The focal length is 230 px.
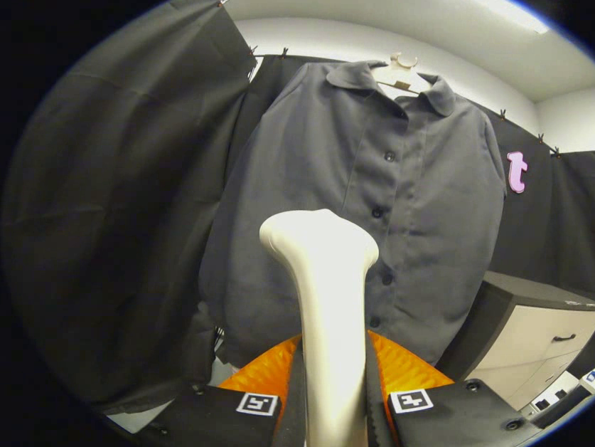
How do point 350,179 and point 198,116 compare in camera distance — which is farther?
point 198,116

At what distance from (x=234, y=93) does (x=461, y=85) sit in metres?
1.430

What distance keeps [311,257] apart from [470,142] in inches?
16.46

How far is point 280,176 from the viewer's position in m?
0.326

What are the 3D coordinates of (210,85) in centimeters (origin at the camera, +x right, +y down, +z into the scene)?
(-42.4, -70.7, 81.3)

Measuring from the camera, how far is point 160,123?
619mm

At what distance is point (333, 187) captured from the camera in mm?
332

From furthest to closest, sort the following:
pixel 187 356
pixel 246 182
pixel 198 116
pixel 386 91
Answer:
pixel 187 356, pixel 198 116, pixel 386 91, pixel 246 182

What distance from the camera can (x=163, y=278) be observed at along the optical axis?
79.8 cm

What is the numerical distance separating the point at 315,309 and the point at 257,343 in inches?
9.54

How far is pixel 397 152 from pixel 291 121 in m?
0.178

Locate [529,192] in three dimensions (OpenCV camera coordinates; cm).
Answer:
(136.4, -26.3, 86.1)

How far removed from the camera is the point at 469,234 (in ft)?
0.973

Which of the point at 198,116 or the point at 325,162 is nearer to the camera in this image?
the point at 325,162

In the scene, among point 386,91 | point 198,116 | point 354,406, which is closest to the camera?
point 354,406

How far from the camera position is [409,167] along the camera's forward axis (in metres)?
0.325

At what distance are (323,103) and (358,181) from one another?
17.5 cm

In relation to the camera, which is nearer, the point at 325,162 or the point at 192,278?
the point at 325,162

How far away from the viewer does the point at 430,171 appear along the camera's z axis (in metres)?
0.323

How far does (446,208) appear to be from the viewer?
311mm

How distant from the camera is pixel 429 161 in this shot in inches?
12.78

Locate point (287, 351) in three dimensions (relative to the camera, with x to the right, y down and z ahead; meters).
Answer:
(-0.008, 0.080, 0.110)

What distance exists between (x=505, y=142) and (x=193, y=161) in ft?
5.473
